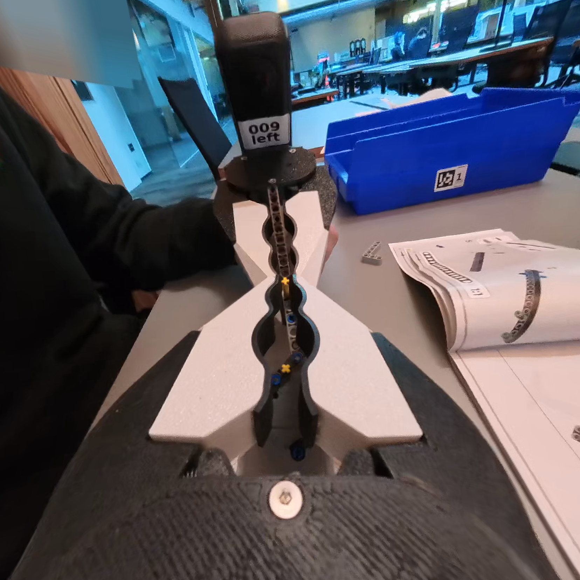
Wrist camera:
camera-to-pixel (420, 154) distance (mm): 380
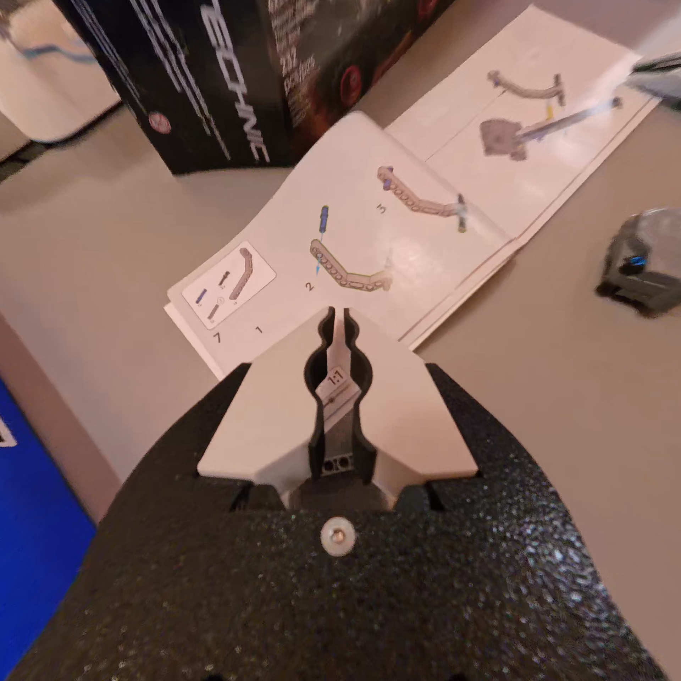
camera-to-pixel (436, 118) distance (mm): 207
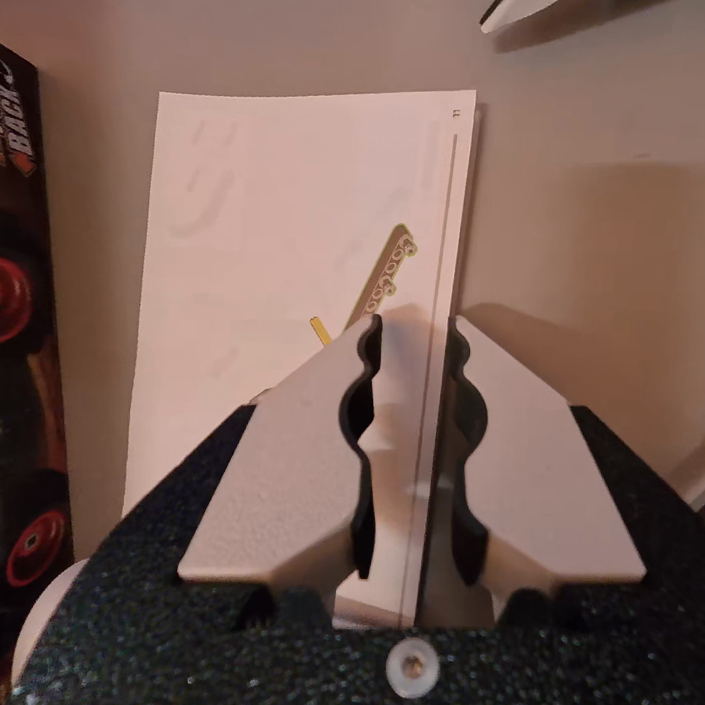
camera-to-pixel (17, 443) distance (mm): 188
